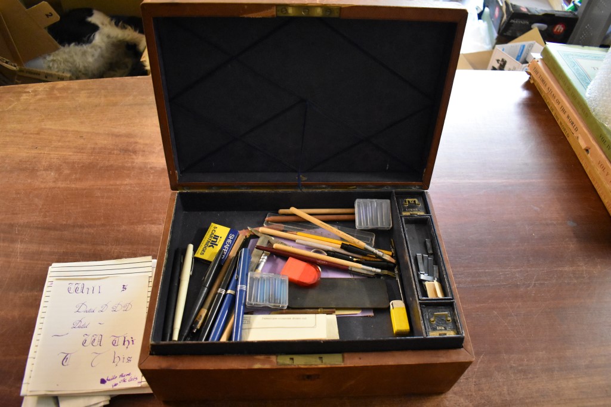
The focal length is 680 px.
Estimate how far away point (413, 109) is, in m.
0.825
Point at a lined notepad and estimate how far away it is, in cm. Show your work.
Location: (90, 329)
Endpoints: (56, 394), (125, 258)
Span in the image = √((125 - 56)² + (394 - 258)²) = 153 px
Real span ≈ 17.7 cm
Depth = focal length × real span / span in the image = 680 × 17.7 / 153 = 78.7 cm
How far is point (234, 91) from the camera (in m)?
0.802
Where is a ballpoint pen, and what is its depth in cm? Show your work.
Location: (182, 290)
Endpoints: (174, 339), (190, 244)
Span in the image = √((190 - 174)² + (339 - 244)²) = 96 px
Real span ≈ 11.1 cm
Depth = focal length × real span / span in the image = 680 × 11.1 / 96 = 78.6 cm
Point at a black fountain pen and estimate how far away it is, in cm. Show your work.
Location: (202, 294)
Endpoints: (180, 339), (222, 250)
Span in the image = √((222 - 180)² + (339 - 250)²) = 98 px
Real span ≈ 11.4 cm
Depth = focal length × real span / span in the image = 680 × 11.4 / 98 = 79.1 cm
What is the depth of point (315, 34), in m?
0.759
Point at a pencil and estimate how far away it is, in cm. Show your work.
Location: (317, 261)
Endpoints: (257, 247), (375, 275)
Span in the image = √((375 - 257)² + (275 - 247)²) = 121 px
Real span ≈ 14.5 cm
Depth = focal length × real span / span in the image = 680 × 14.5 / 121 = 81.5 cm
